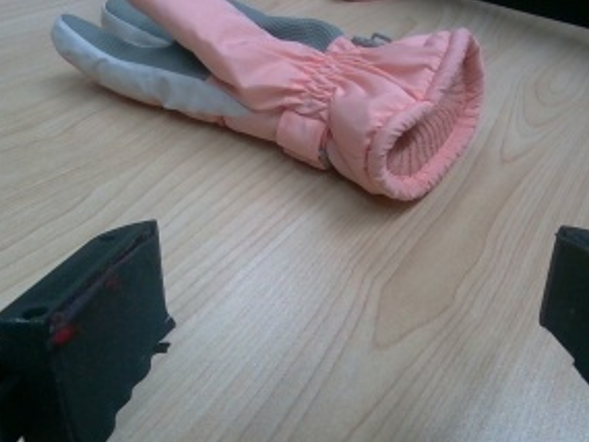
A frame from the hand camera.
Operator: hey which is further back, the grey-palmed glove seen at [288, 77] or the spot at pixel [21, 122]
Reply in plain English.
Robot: Of the grey-palmed glove seen at [288, 77] and the spot at pixel [21, 122], the one sitting further away is the spot at pixel [21, 122].
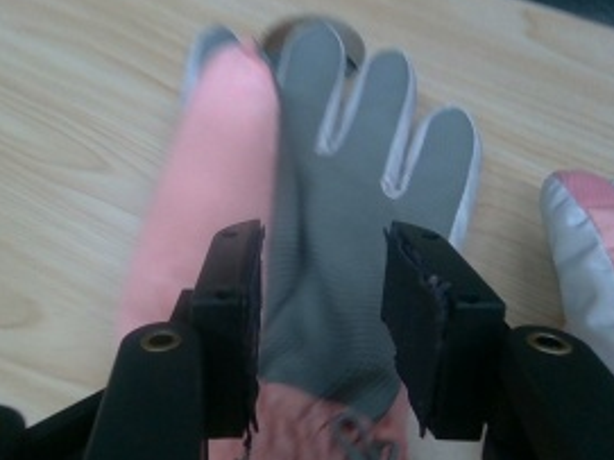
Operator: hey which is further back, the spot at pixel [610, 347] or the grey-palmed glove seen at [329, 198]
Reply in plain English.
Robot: Of the spot at pixel [610, 347] and the grey-palmed glove seen at [329, 198], the one sitting further away is the grey-palmed glove seen at [329, 198].
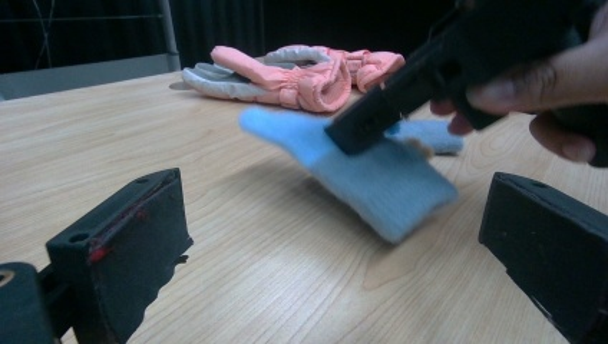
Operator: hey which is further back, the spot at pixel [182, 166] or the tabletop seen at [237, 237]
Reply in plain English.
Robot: Of the spot at pixel [182, 166] and the tabletop seen at [237, 237], the one sitting further away is the spot at pixel [182, 166].
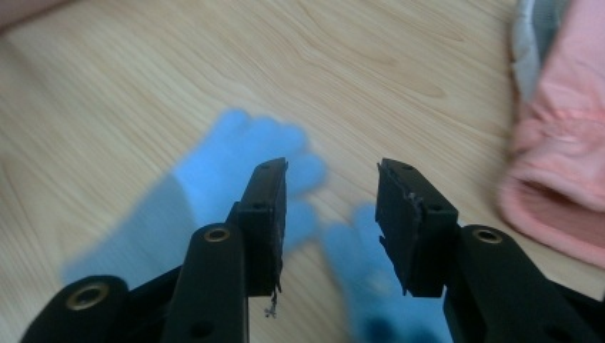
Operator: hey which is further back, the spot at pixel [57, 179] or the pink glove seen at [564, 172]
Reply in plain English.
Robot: Of the spot at pixel [57, 179] and the pink glove seen at [564, 172], the one sitting further away is the spot at pixel [57, 179].
